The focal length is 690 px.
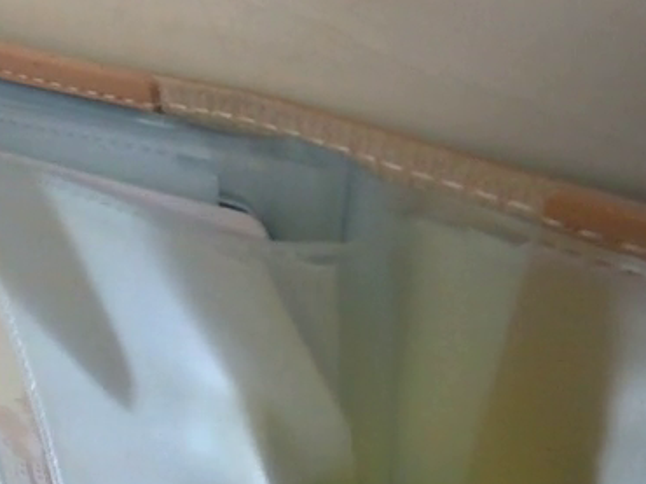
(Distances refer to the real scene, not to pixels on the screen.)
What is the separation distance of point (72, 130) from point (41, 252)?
0.02m

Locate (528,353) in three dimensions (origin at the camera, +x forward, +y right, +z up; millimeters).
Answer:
(67, 19, -11)

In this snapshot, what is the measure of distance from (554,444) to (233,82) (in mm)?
49

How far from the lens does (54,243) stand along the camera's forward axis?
0.280 ft

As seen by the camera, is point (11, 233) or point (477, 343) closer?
point (477, 343)

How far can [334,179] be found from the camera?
0.220ft

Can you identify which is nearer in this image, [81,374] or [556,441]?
[556,441]

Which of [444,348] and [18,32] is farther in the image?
[18,32]

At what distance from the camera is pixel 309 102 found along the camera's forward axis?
7.0 centimetres

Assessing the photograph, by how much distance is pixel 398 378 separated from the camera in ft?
0.24

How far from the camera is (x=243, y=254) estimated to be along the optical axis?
7.2cm

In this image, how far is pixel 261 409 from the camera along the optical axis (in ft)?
0.27

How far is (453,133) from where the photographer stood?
0.06 metres

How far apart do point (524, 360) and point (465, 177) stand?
18mm

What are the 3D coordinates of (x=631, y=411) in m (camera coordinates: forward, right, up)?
(0.064, 0.027, -0.015)

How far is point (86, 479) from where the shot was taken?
108 millimetres
